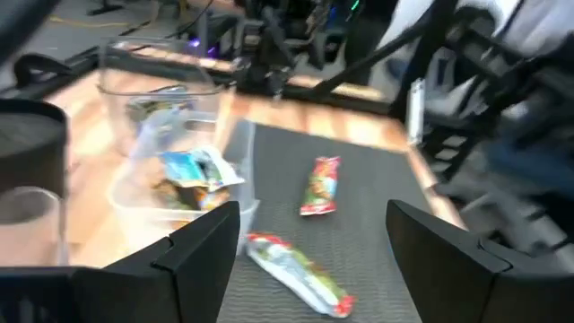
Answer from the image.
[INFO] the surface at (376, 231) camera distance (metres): 0.41
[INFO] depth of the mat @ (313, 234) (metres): 0.38
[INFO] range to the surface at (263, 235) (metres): 0.33
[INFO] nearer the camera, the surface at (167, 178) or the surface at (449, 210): surface at (167, 178)
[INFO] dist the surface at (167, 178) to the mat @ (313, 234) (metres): 0.21
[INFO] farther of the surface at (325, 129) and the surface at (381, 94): surface at (381, 94)
